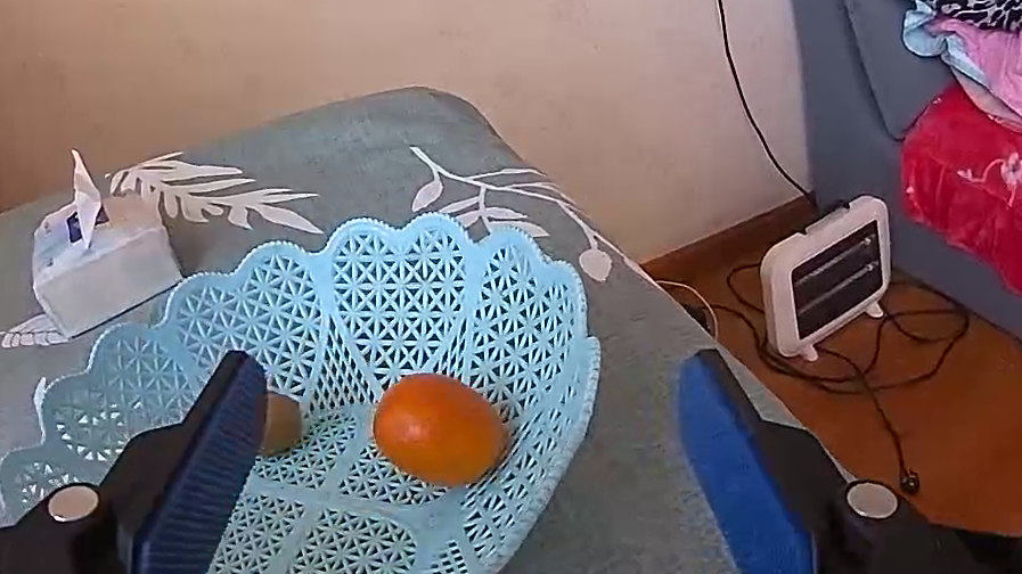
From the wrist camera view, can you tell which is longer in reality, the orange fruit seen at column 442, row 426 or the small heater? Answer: small heater
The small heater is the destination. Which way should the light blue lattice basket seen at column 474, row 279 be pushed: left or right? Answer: right
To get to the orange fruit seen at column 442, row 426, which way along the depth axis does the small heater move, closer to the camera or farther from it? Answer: closer
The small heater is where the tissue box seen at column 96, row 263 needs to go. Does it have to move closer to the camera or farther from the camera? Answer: farther
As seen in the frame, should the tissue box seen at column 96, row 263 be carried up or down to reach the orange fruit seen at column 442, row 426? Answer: down
